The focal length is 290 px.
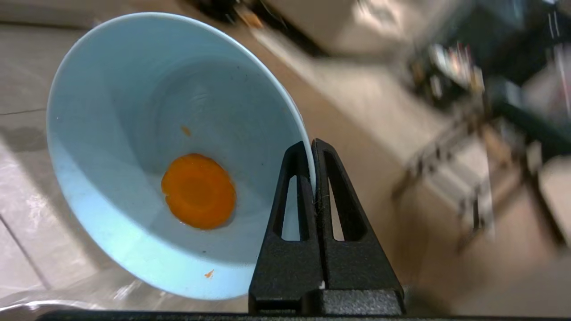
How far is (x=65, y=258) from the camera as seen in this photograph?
57.0cm

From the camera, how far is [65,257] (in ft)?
1.87

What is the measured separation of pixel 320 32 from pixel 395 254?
154.9 centimetres

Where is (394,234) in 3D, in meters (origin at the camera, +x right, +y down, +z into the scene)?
(0.507, 0.345, 1.358)

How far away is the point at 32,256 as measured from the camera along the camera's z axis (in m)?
0.54

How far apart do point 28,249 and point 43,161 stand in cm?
23.7

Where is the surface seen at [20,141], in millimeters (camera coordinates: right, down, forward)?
(-642, -48, 689)

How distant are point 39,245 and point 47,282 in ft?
0.26

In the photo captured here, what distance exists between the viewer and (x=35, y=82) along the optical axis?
2.744 feet

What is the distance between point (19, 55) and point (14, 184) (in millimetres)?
518

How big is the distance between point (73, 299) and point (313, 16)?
6.879ft

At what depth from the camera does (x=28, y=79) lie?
2.737ft

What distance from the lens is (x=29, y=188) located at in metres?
0.63

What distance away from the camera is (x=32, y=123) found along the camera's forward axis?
0.74m

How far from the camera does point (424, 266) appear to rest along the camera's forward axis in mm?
1316

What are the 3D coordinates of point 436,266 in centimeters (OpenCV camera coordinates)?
(70.5, 49.3, 134.8)

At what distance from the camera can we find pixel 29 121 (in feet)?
2.43

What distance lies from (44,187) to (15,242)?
14.0 centimetres
